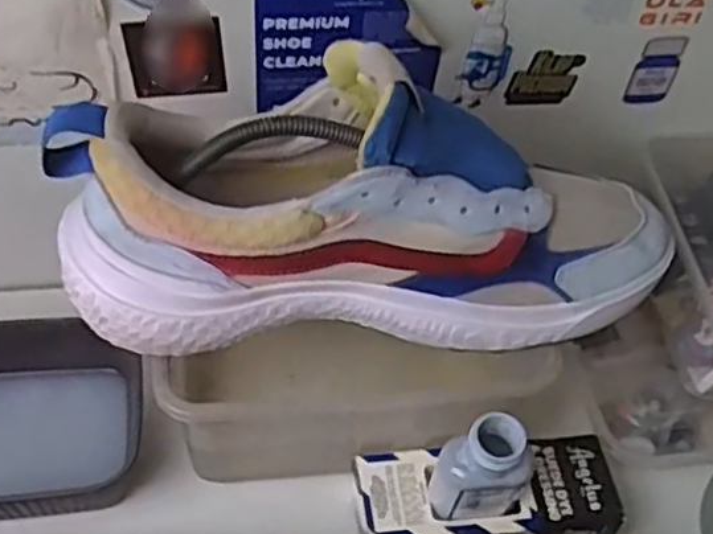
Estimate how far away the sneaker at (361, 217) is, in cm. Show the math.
Edge pixels: (57, 248), (676, 240)
Actual size across the line of sight ≈ 28.8 cm
Apparent size = √((676 - 57)² + (248 - 240)²) = 619 px
Focal length ≈ 860 px
Distance = focal length × actual size / apparent size = 860 × 28.8 / 619 = 40.0 cm
